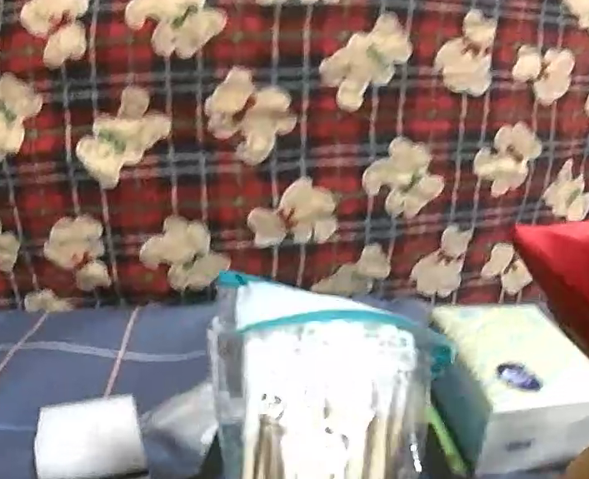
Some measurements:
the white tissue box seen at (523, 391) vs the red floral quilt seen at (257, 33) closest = the white tissue box
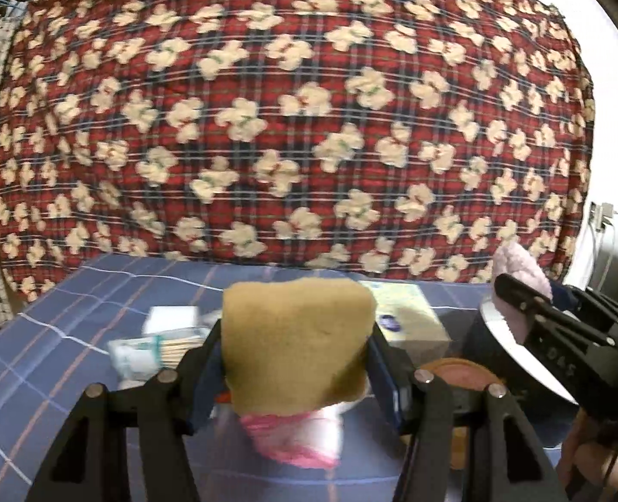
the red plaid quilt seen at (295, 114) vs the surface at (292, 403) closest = the surface at (292, 403)
